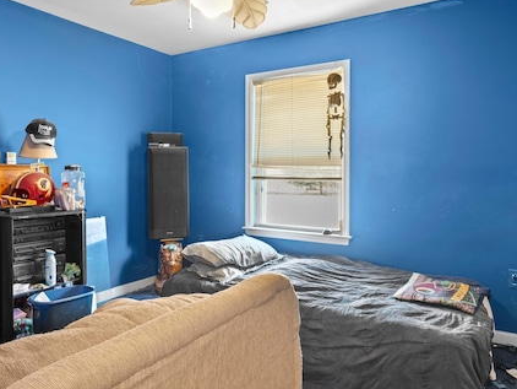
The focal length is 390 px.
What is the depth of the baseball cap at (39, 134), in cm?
291.2
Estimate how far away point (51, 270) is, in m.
2.879
